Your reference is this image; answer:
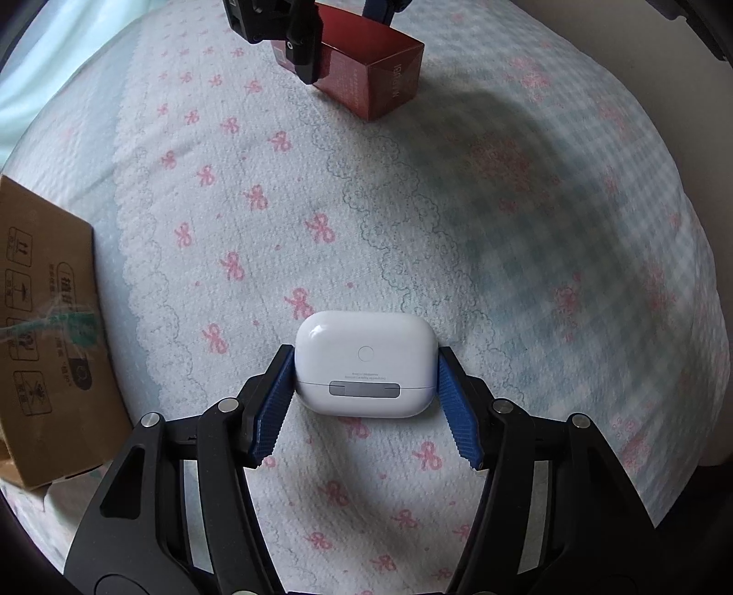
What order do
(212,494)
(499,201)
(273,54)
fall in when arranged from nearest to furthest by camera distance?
(212,494) < (499,201) < (273,54)

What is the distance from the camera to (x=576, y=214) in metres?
0.129

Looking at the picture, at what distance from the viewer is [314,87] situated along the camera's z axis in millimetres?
145

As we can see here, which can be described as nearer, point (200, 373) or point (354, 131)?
point (200, 373)

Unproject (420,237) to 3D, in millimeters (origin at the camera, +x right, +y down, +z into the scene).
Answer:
(25, -20, 129)

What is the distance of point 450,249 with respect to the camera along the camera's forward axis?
5.04 inches

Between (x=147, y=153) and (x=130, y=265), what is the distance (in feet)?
0.265

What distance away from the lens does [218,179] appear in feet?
0.439

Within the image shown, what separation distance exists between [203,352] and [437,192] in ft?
0.462

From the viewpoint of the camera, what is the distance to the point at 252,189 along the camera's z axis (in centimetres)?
13.3

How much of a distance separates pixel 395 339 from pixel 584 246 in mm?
124

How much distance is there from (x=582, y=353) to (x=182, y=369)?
20.9 cm

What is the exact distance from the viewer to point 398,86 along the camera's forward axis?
0.124 metres

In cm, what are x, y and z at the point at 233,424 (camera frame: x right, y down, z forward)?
(-3.8, 4.1, 6.6)

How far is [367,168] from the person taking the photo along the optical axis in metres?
0.135

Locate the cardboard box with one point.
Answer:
(41, 330)

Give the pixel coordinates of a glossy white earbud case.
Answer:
[365, 366]

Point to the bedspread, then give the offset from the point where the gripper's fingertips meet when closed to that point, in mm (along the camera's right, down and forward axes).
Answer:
(412, 206), offset (23, -70, 1)

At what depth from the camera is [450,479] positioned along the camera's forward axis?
0.105 metres

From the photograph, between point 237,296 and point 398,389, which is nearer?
point 398,389
